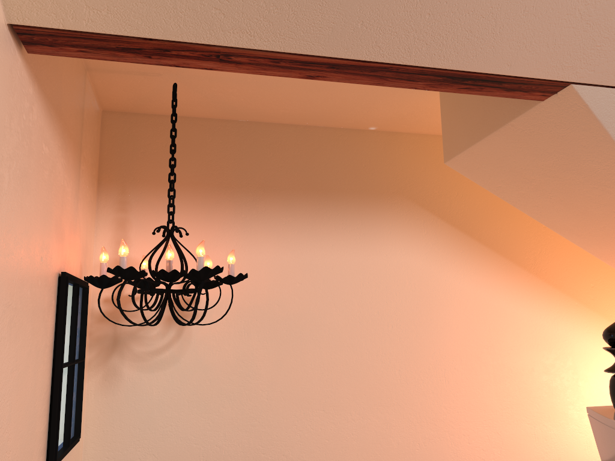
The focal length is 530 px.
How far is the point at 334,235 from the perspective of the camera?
274cm

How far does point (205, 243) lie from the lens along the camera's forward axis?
2.58m

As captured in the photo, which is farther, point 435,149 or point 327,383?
point 435,149

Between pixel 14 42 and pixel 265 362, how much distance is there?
172 centimetres

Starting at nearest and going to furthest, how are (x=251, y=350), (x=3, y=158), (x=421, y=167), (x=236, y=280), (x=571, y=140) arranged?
(x=3, y=158)
(x=571, y=140)
(x=236, y=280)
(x=251, y=350)
(x=421, y=167)

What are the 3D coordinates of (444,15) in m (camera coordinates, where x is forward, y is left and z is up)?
(1.37, -0.35, 0.61)

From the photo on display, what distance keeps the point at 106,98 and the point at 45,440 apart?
1.53m

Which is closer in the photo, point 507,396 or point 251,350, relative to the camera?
point 251,350

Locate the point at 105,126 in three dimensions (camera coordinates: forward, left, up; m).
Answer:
(2.58, 0.98, 0.61)

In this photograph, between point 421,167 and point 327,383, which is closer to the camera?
point 327,383

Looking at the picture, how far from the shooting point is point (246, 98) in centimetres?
250

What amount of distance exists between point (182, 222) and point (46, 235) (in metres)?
0.97

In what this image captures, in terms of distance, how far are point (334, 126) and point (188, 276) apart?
53.1 inches

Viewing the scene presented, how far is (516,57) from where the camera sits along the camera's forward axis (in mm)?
1485

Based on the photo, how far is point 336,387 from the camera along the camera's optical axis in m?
2.62

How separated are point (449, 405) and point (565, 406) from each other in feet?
2.24

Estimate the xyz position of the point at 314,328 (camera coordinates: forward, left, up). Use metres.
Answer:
(2.64, -0.03, -0.38)

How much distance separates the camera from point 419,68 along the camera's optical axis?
58.1 inches

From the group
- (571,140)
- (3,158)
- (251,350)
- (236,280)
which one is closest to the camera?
(3,158)

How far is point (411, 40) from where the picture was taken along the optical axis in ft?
4.61

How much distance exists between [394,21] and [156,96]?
1.44 metres

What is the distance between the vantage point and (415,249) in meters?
2.82

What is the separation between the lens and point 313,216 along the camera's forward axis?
2.73 m
